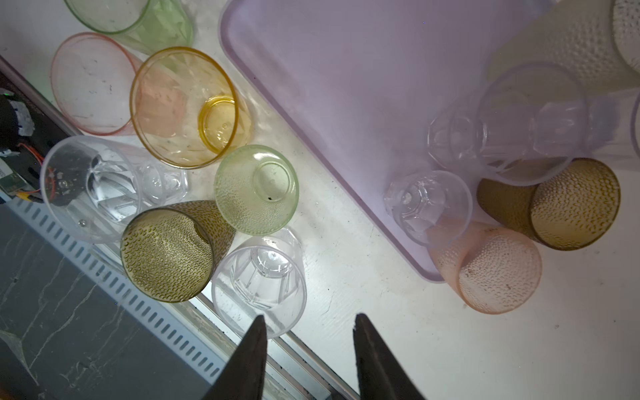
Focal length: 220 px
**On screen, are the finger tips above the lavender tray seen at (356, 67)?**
No.

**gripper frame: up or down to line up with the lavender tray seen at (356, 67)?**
To aim directly at the lavender tray seen at (356, 67), the end effector must shift, in its own frame, up.

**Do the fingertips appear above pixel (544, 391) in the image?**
Yes.

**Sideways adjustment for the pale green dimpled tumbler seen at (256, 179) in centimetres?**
The left/right displacement of the pale green dimpled tumbler seen at (256, 179) relative to the tool tip is 4.7 cm to the left.

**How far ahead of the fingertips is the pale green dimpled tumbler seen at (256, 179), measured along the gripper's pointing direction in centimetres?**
In the pointing direction, the distance still to close between the jaws and the pale green dimpled tumbler seen at (256, 179) is 11.7 cm.

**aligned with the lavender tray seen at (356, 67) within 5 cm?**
no

